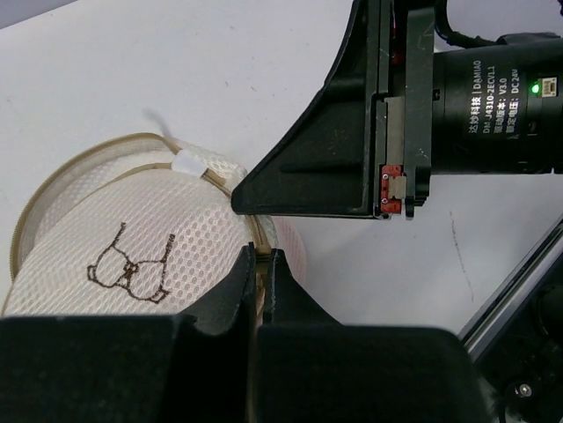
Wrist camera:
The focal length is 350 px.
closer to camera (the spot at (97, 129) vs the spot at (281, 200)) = The spot at (281, 200).
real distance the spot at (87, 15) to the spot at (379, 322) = 60.2 cm.
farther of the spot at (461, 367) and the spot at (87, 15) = The spot at (87, 15).
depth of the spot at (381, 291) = 33.9 cm.
